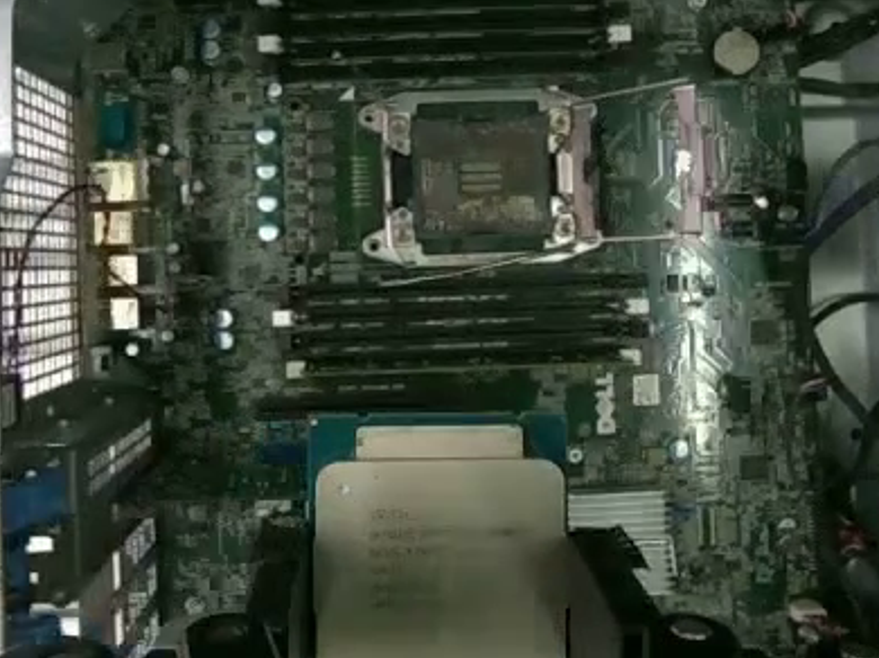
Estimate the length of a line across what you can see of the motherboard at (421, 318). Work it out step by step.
Physical size: about 29.4 cm
Edges: (100, 328), (783, 308)
Size in pixels = sqrt((783 - 100)^2 + (328 - 308)^2) = 683 px
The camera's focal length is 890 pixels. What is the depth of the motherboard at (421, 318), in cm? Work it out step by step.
Depth = focal length * physical size / size in pixels = 890 * 29.4 / 683 = 38.3 cm
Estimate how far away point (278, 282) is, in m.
0.387
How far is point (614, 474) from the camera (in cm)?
38.6
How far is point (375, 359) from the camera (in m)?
0.385
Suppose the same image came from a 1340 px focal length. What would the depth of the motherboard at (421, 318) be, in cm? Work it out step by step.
Depth = focal length * physical size / size in pixels = 1340 * 29.4 / 683 = 57.7 cm
